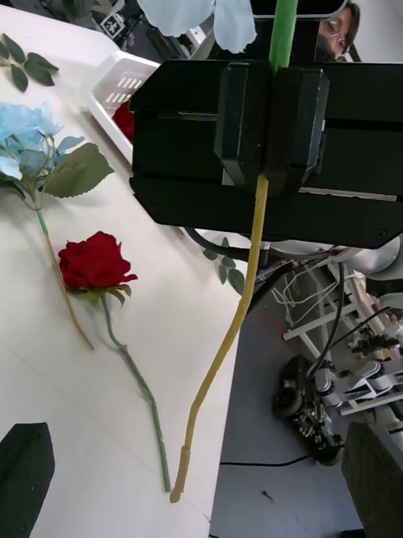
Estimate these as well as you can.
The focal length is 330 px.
Q1. Express, in the camera's frame, the shift needed to bring the thin stem seen at x=44, y=229 to the location of the red rose seen at x=100, y=261: left/right, up/down, forward/back.
A1. 0.071 metres right / 0.038 metres down / 0.015 metres back

Q2. Which vertical direction in the frame gets the green stem seen at x=123, y=350 over to the red rose?
A2. Up

Q3. With the yellowish stem seen at x=262, y=183 as the goal, is the required motion of the red rose to the left or to the right in the image?
A3. Right

Q4. Imagine the robot picked up the yellowish stem seen at x=262, y=183 and placed it at the red rose. Would it have moved the object closer to the camera or farther from the camera?
A4. Farther

